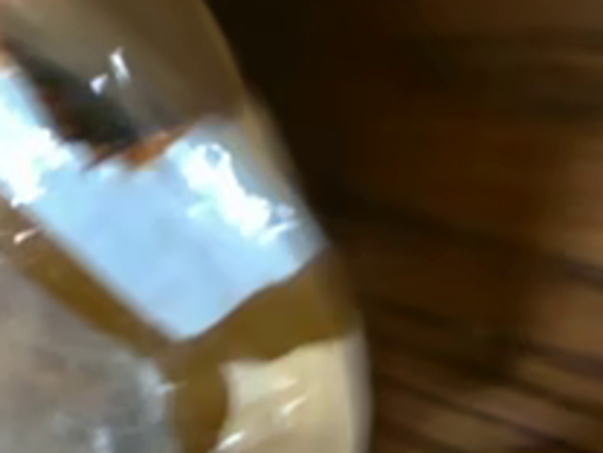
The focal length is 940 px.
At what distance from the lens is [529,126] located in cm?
7.4

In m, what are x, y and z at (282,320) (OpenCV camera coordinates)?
(-0.002, 0.008, 0.081)

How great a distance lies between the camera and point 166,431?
85 mm

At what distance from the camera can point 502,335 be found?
81 mm

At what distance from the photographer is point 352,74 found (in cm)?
8.4

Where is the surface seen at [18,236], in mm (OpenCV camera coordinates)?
(-25, 1, 82)

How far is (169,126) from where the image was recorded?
0.076 meters

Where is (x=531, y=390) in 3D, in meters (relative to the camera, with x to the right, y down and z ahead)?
(0.019, 0.014, 0.081)

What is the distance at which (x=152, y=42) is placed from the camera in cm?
7.8

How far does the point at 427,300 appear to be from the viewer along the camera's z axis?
0.281 ft

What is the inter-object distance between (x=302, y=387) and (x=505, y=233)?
22mm

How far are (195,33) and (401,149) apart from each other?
0.068 ft

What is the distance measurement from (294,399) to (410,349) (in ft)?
0.040

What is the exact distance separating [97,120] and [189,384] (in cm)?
2.5

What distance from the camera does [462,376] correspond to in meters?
0.085

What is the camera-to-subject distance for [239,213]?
77mm

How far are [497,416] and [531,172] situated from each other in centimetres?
2.3

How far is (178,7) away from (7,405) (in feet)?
0.135
